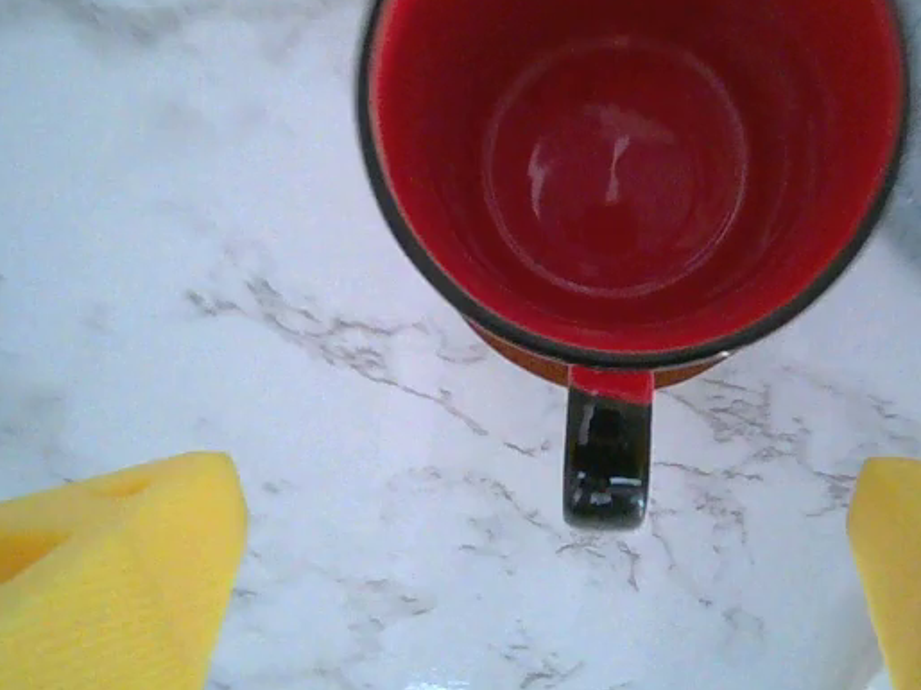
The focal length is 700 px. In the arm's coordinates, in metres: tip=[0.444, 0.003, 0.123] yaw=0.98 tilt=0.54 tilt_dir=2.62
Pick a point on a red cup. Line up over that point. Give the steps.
Red cup: at (635, 99)
Spot straight below the gripper: (552, 450)
Offset right in the picture ≈ 0.019 m
Offset up in the picture ≈ 0.079 m
Picture right, in the arm's axes = (cos(yaw), sin(yaw)) = (cos(0.98), sin(0.98)) = (0.557, 0.830)
Picture up, in the arm's axes = (-sin(yaw), cos(yaw)) = (-0.830, 0.557)
Move = offset right × picture right + offset up × picture up = 0.019 × (0.557, 0.830) + 0.079 × (-0.830, 0.557) = (-0.055, 0.060) m
Goal = tip + move = (0.444, 0.003) + (-0.055, 0.060) = (0.389, 0.063) m
Length of the move = √((-0.055)² + 0.060²) = 0.081 m
Lined up already (within 0.02 m)? 0.081 ≥ 0.02, so no
